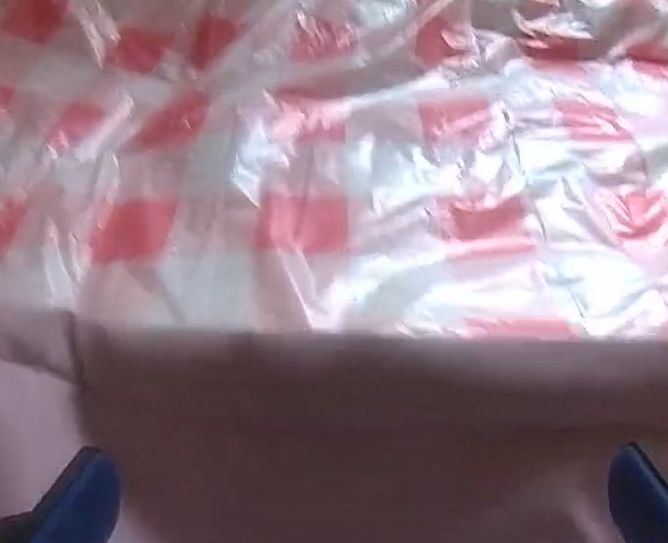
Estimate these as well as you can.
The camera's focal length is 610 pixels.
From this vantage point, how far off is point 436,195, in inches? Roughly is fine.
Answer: 15 in.
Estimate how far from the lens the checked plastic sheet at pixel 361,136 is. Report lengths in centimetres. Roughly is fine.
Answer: 42 cm.
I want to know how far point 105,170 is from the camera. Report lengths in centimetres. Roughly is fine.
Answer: 40 cm.
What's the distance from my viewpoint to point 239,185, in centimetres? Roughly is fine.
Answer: 38 cm.
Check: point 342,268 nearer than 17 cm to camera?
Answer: No.
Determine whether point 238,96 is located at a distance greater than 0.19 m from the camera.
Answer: Yes.
